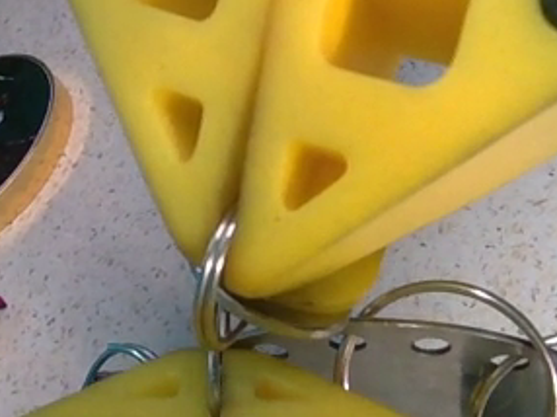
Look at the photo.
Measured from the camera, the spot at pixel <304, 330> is 8.2 centimetres away.
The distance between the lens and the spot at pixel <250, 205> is 6.3 centimetres.
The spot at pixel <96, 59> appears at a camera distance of 6.5 centimetres.
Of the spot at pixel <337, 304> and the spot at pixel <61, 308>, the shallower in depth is the spot at pixel <337, 304>.
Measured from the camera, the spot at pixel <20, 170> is 41.8 centimetres away.
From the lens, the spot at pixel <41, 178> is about 42.9 centimetres away.
